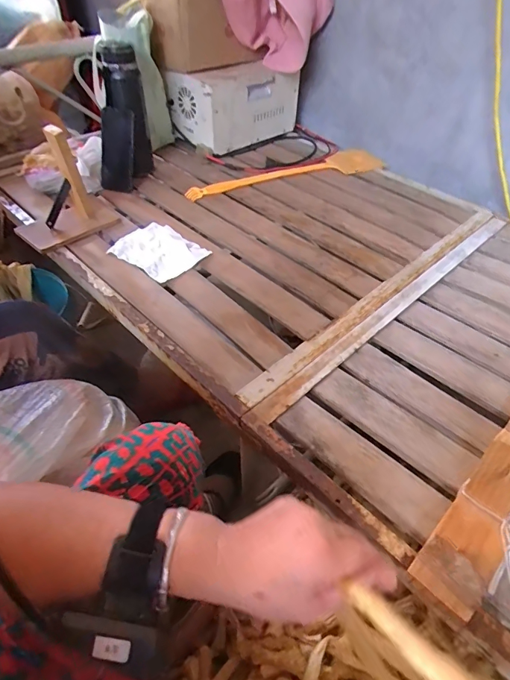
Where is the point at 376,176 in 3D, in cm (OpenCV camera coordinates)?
(28.4, -38.1, 96.6)

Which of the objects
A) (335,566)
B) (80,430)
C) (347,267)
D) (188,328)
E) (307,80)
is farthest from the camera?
(307,80)

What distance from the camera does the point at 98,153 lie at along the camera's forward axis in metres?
0.899

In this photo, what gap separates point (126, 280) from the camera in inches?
27.29

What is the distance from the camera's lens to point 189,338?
621 millimetres

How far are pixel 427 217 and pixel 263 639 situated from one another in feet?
2.682

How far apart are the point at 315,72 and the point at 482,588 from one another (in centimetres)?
116.6

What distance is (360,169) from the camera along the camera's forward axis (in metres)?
1.020

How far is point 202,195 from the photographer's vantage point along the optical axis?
2.969 ft

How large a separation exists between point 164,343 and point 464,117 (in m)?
0.864

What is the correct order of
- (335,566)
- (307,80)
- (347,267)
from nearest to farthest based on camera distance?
(335,566) → (347,267) → (307,80)

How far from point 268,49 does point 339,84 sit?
0.666ft

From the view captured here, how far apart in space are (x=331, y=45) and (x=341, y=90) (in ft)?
0.356

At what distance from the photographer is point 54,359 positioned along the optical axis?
2.125 feet

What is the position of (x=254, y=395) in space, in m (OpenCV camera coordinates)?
(-0.001, 0.076, 0.566)

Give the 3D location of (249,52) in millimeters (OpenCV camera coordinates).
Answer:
(-14, -730, 1053)

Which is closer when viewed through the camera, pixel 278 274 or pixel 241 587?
pixel 241 587

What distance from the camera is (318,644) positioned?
448mm

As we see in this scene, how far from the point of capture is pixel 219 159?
1.043 metres

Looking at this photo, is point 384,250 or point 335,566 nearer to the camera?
point 335,566

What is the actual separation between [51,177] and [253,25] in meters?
0.619

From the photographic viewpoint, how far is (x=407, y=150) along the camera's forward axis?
42.00 inches

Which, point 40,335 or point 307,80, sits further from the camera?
point 307,80
